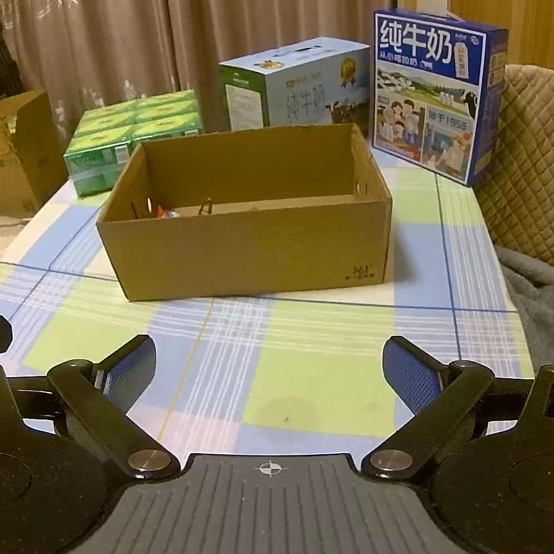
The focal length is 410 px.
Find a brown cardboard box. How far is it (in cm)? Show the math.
Location: (336, 205)
Endpoints: (97, 224), (391, 200)
Size in pixels = sqrt((391 - 97)^2 + (224 - 200)^2) = 295 px
Actual size: about 33.1 cm
Distance = focal length * actual size / size in pixels = 410 * 33.1 / 295 = 46.0 cm
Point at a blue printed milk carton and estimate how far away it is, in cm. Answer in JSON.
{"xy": [437, 68], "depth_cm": 60.4}
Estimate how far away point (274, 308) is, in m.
0.502
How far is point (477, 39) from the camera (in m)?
0.520
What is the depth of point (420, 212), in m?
0.631
